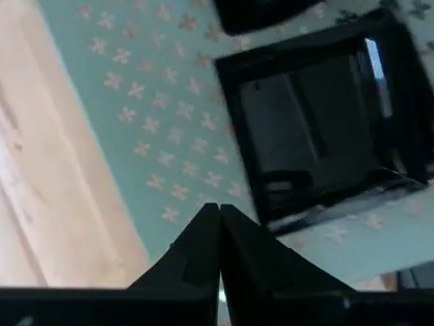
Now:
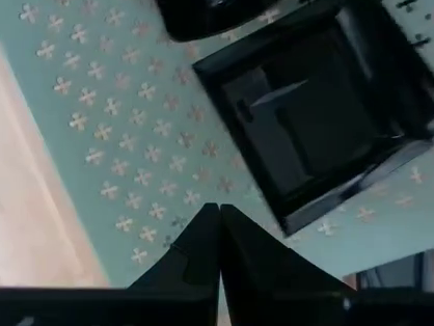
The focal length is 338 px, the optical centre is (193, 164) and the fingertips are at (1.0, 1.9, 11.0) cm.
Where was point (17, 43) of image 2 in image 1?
[70, 39]
